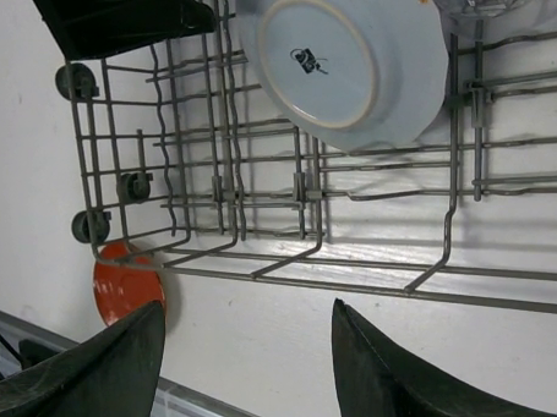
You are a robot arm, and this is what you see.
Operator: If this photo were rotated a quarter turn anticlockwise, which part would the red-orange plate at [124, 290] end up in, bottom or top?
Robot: bottom
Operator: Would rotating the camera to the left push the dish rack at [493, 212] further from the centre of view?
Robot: yes
